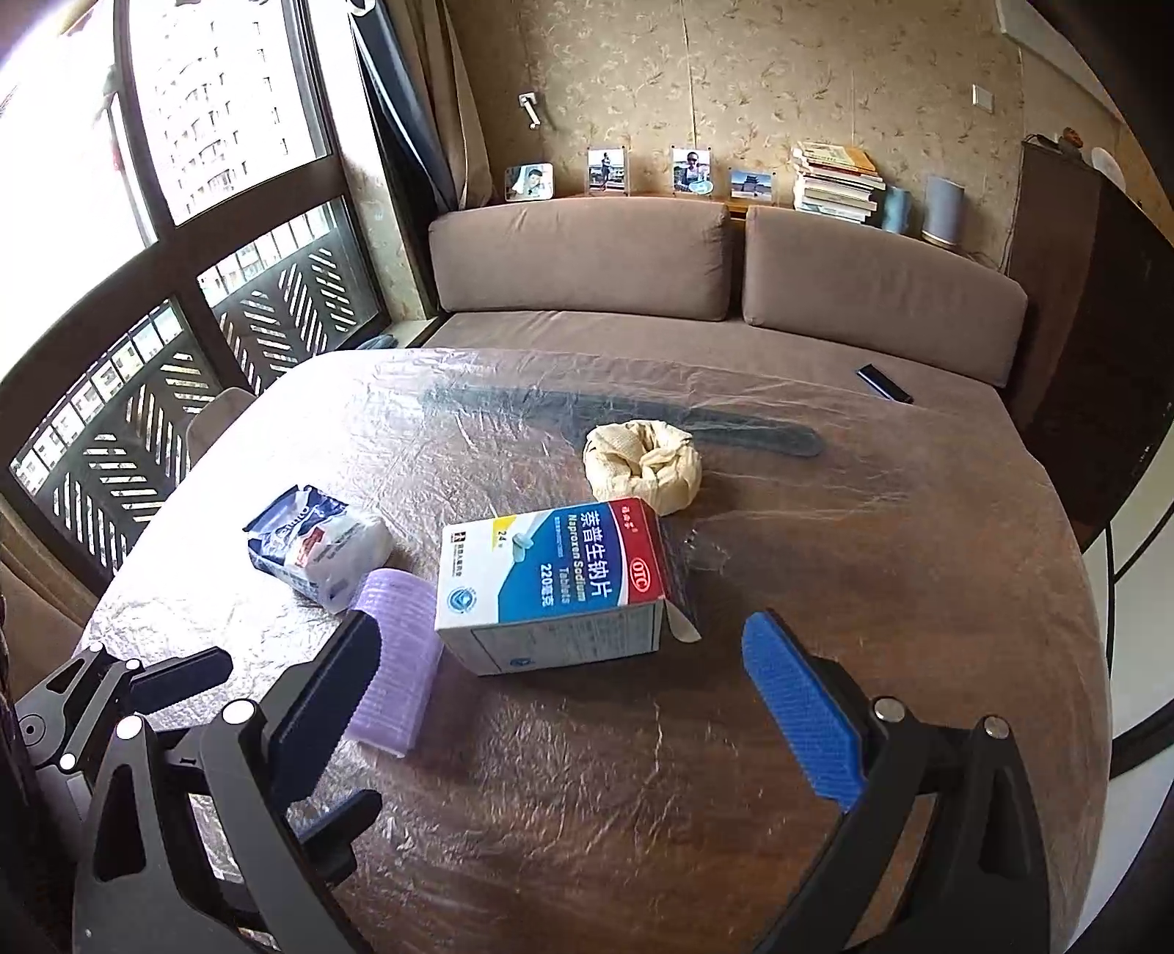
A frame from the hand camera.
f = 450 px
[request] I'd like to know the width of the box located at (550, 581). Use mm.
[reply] 78 millimetres.
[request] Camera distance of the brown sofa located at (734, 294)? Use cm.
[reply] 118.8 centimetres.
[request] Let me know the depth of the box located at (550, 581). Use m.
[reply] 0.148 metres.
